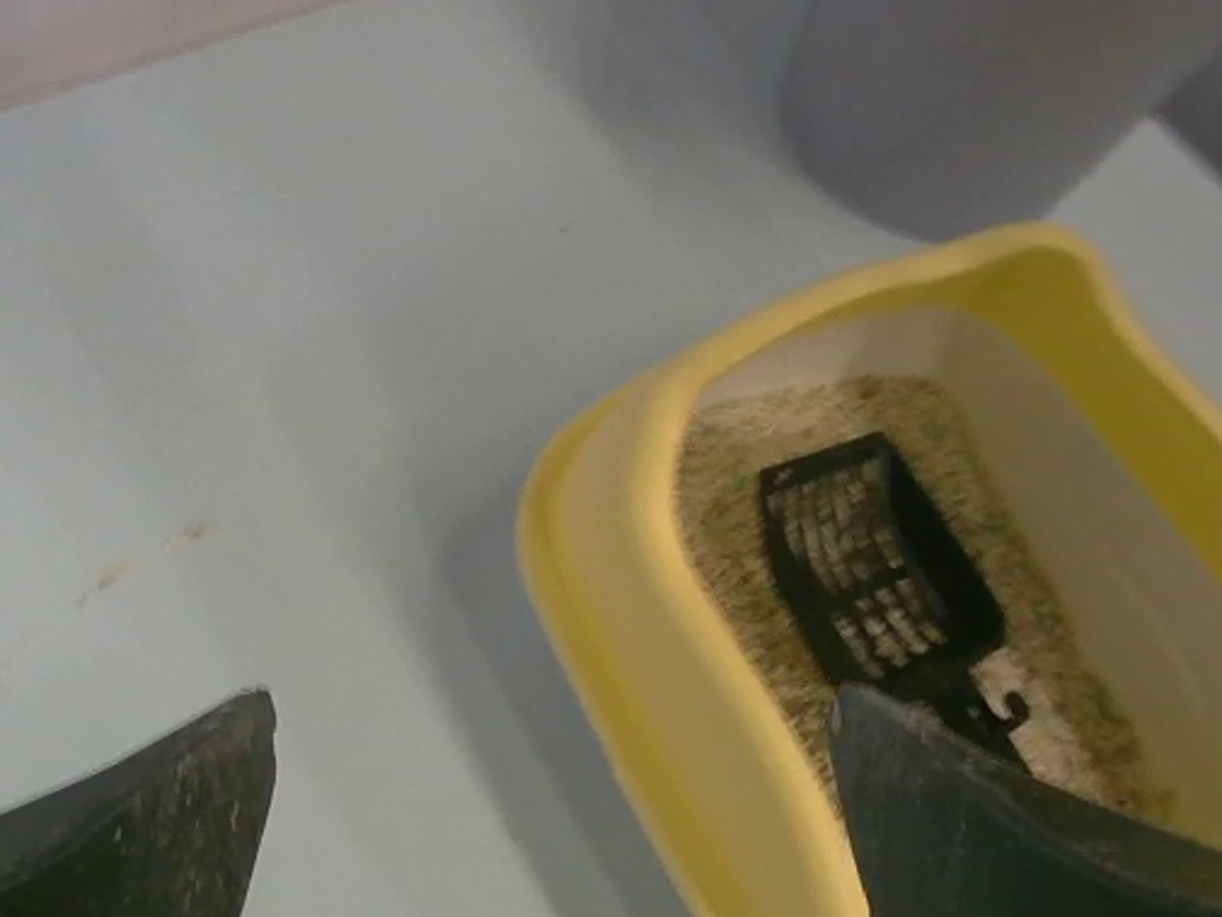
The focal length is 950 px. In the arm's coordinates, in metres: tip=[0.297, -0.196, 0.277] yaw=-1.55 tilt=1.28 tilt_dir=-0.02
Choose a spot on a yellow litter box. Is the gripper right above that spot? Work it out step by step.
Yellow litter box: pixel (1162, 531)
Spot straight below the gripper: (473, 861)
Gap right in the image: about 0.297 m
Gap up in the image: about 0.136 m
Image right, in the arm's axes = (cos(yaw), sin(yaw)) = (cos(-1.55), sin(-1.55)) = (0.021, -1.000)
Image up, in the arm's axes = (-sin(yaw), cos(yaw)) = (1.000, 0.021)
Move = gap right * image right + gap up * image up = 0.297 * (0.021, -1.000) + 0.136 * (1.000, 0.021) = (0.142, -0.294) m
Goal = tip + move = (0.297, -0.196) + (0.142, -0.294) = (0.439, -0.490) m
Length of the move = sqrt(0.142^2 + (-0.294)^2) = 0.326 m
Lined up (within 0.02 m)? 0.326 >= 0.02, so no
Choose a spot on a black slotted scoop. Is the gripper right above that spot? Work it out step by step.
Black slotted scoop: pixel (898, 615)
Spot straight below the gripper: (473, 861)
Gap right in the image: about 0.187 m
Gap up in the image: about 0.106 m
Image right, in the arm's axes = (cos(yaw), sin(yaw)) = (cos(-1.55), sin(-1.55)) = (0.021, -1.000)
Image up, in the arm's axes = (-sin(yaw), cos(yaw)) = (1.000, 0.021)
Move = gap right * image right + gap up * image up = 0.187 * (0.021, -1.000) + 0.106 * (1.000, 0.021) = (0.110, -0.185) m
Goal = tip + move = (0.297, -0.196) + (0.110, -0.185) = (0.407, -0.381) m
Length of the move = sqrt(0.110^2 + (-0.185)^2) = 0.215 m
Lined up (within 0.02 m)? 0.215 >= 0.02, so no
